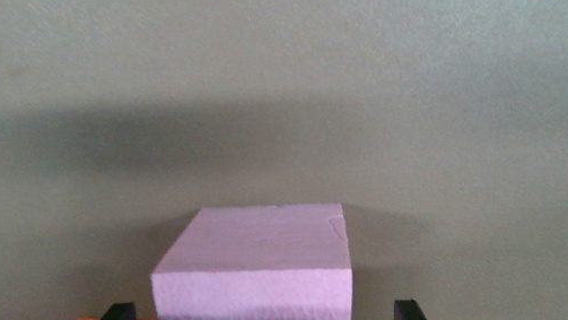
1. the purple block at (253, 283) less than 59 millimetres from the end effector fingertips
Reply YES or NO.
YES
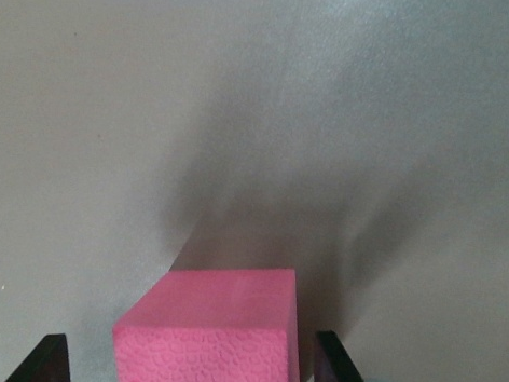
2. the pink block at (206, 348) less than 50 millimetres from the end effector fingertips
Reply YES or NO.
YES
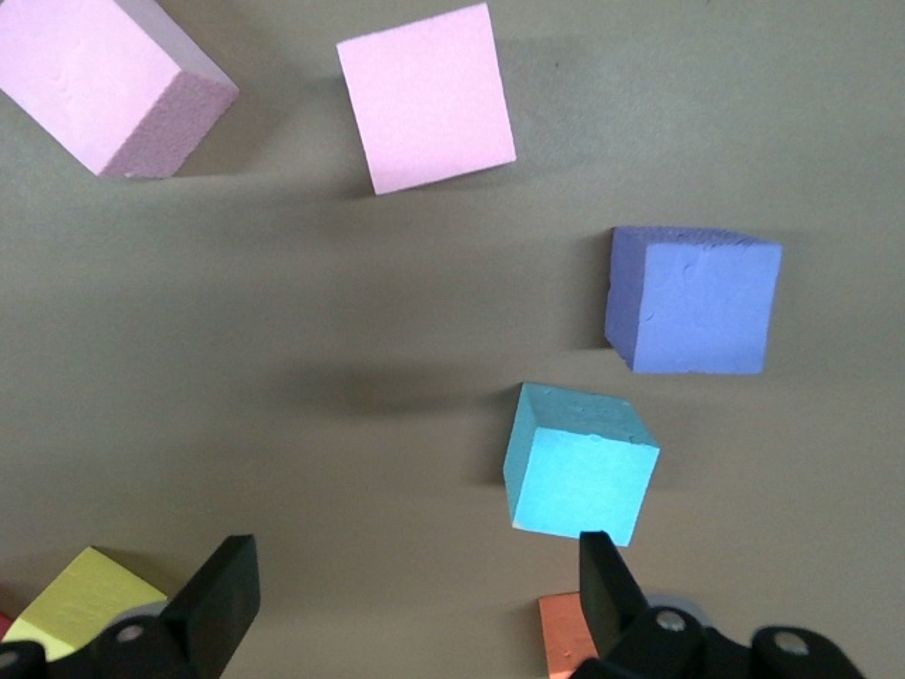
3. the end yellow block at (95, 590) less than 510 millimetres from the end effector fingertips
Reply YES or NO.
YES
